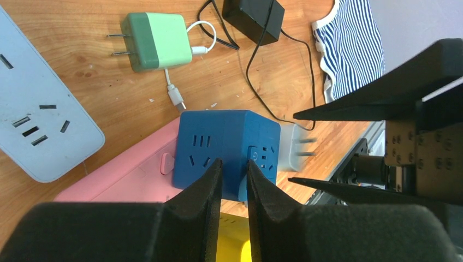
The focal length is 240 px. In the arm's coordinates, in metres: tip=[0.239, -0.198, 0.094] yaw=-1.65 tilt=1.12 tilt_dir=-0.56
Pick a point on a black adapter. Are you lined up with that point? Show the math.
Black adapter: pixel (245, 13)
Spot straight below the gripper: (234, 162)
Offset right in the picture ≈ 0.067 m
Offset up in the picture ≈ 0.149 m
Picture right, in the arm's axes = (cos(yaw), sin(yaw)) = (cos(-1.65), sin(-1.65)) = (-0.079, -0.997)
Picture up, in the arm's axes = (-sin(yaw), cos(yaw)) = (0.997, -0.079)
Move = offset right × picture right + offset up × picture up = 0.067 × (-0.079, -0.997) + 0.149 × (0.997, -0.079) = (0.143, -0.079) m
Target = tip + move = (0.239, -0.198) + (0.143, -0.079) = (0.382, -0.277) m
Length of the move = √(0.143² + (-0.079)²) = 0.163 m
Lined up (within 0.02 m)? 0.163 ≥ 0.02, so no
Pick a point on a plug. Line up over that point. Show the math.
Plug: pixel (155, 35)
Spot straight below the gripper: (234, 162)
Offset right in the picture ≈ -0.029 m
Offset up in the picture ≈ 0.092 m
Picture right, in the arm's axes = (cos(yaw), sin(yaw)) = (cos(-1.65), sin(-1.65)) = (-0.079, -0.997)
Picture up, in the arm's axes = (-sin(yaw), cos(yaw)) = (0.997, -0.079)
Move = offset right × picture right + offset up × picture up = -0.029 × (-0.079, -0.997) + 0.092 × (0.997, -0.079) = (0.094, 0.022) m
Target = tip + move = (0.239, -0.198) + (0.094, 0.022) = (0.333, -0.176) m
Length of the move = √(0.094² + 0.022²) = 0.097 m
Lined up before the move (within 0.02 m)? 0.097 ≥ 0.02, so no
